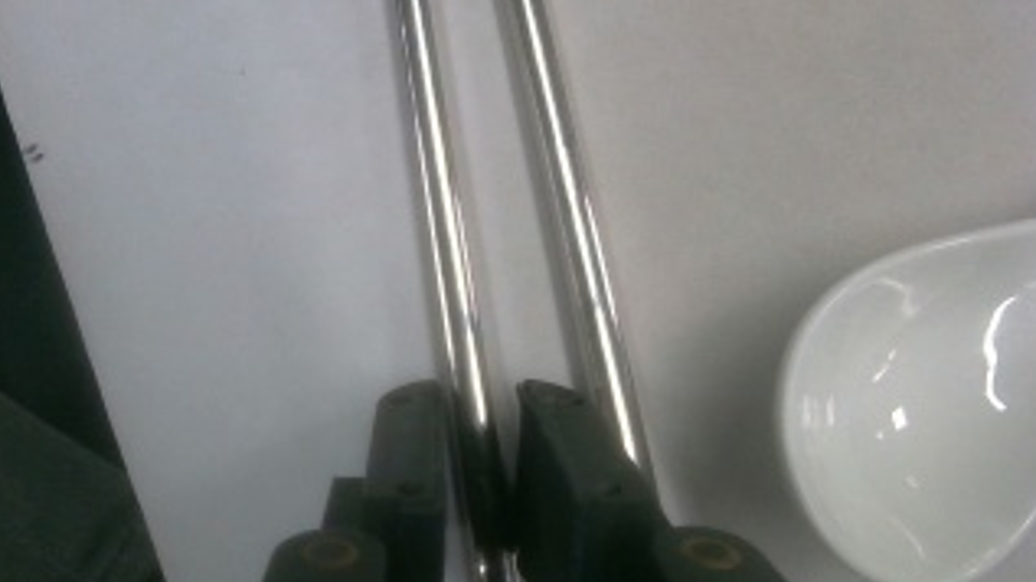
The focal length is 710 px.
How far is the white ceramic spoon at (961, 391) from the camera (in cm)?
9.6
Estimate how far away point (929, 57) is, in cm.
11.0
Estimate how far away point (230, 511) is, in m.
0.112
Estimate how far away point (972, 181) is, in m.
0.110
